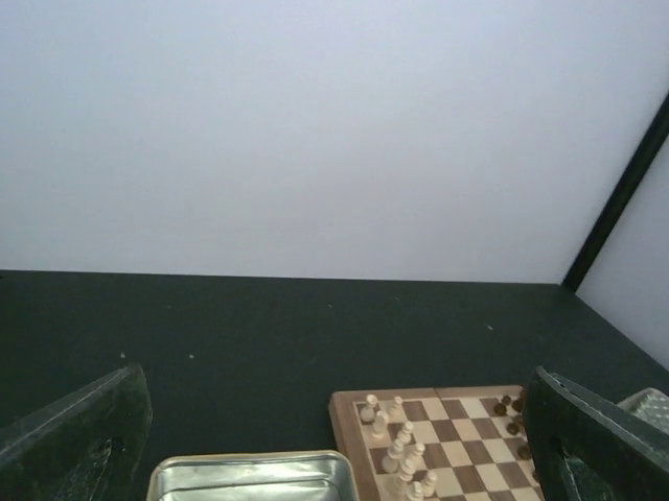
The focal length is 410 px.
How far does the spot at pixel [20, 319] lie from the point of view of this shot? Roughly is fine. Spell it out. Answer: fifty-five centimetres
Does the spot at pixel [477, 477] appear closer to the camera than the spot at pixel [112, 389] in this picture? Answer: nope
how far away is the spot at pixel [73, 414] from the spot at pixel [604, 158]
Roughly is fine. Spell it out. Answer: one hundred one centimetres
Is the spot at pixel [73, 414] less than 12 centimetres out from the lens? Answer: yep
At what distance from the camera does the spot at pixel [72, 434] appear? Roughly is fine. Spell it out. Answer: seven centimetres
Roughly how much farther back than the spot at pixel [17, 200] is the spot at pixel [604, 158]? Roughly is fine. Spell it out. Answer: twenty-three centimetres
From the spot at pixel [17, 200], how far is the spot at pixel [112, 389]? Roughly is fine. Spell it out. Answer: sixty-nine centimetres
